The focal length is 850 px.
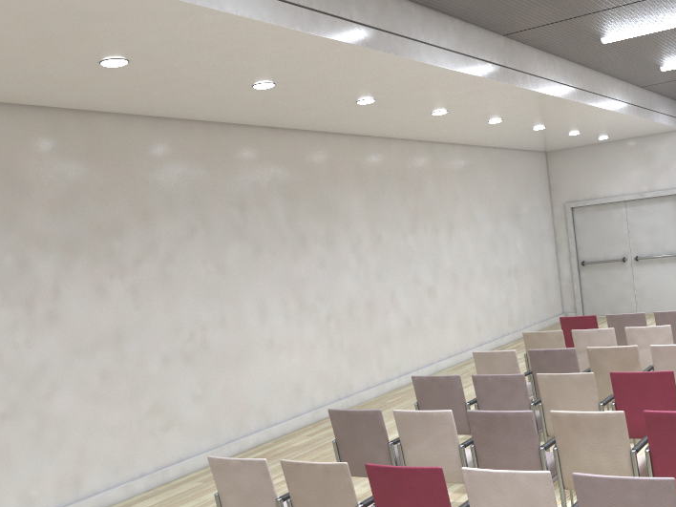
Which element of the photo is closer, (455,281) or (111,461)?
(111,461)

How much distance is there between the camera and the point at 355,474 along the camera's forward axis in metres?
5.98

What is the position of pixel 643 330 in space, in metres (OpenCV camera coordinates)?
(3.03, 0.77, 8.30)

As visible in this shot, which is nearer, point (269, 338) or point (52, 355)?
point (52, 355)

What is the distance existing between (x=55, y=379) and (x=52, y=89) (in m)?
2.39

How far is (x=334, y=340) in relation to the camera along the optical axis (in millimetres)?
10600

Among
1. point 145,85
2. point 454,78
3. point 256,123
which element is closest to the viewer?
point 145,85

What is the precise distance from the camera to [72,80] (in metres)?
6.49

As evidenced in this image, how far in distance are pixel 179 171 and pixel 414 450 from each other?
14.0ft

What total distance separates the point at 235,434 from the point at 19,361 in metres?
2.72

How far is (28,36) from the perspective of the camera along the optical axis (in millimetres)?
5234

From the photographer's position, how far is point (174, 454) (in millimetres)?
8185

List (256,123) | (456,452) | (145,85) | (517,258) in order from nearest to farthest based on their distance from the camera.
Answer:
(456,452) < (145,85) < (256,123) < (517,258)

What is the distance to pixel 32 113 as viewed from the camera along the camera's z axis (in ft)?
23.9

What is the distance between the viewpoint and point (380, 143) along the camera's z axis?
11988 mm

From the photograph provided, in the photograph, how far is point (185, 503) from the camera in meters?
7.21

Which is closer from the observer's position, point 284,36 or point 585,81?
point 284,36

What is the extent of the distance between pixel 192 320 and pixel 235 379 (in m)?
0.88

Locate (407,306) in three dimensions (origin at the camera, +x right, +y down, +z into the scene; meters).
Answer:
(1.00, 0.77, 12.18)

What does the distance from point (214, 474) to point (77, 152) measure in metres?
3.79

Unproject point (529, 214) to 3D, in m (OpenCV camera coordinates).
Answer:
(3.74, -0.76, 16.45)

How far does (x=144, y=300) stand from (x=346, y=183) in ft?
12.7

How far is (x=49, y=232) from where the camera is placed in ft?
23.9
